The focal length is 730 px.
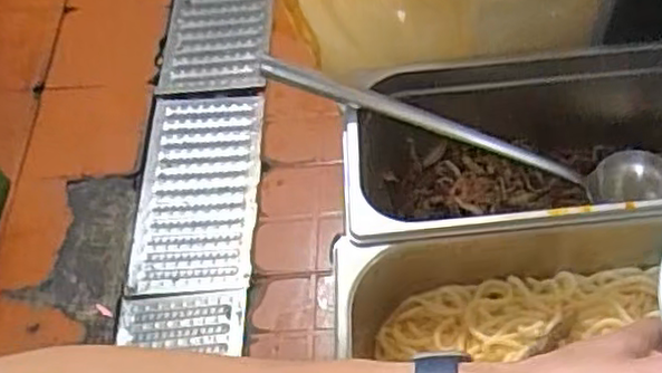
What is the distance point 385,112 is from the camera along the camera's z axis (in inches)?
23.68

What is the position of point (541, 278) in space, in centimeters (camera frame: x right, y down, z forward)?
(16.6, 7.2, 55.6)

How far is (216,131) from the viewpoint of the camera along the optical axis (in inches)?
84.57

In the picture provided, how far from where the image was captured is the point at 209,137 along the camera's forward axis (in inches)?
84.20

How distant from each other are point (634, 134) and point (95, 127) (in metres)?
1.945

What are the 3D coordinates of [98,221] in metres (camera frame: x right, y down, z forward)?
(-0.569, 0.099, 1.975)

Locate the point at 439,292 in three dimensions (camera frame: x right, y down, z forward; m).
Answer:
(0.086, 0.083, 0.565)

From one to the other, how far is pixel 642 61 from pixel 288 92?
5.167 feet

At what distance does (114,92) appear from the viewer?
2.318 m

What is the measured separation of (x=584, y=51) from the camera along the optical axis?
59.9 centimetres

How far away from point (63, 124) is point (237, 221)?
71.9 cm

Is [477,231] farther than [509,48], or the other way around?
[509,48]

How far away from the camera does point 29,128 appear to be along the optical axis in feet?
7.751

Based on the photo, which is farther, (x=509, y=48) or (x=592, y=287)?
(x=509, y=48)

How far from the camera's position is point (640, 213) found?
0.497 m

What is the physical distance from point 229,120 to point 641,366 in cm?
190.7

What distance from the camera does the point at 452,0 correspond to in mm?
616

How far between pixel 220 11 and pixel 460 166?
6.465 ft

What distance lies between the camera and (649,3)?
2.231ft
